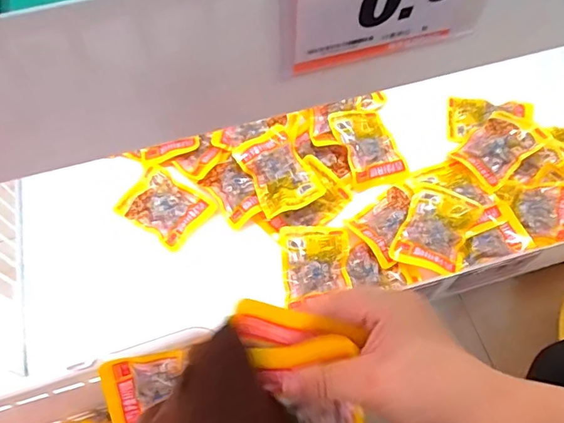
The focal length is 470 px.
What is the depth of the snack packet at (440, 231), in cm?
58.5
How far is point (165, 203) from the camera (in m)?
0.61
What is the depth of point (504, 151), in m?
0.63
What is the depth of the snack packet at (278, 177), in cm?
62.1
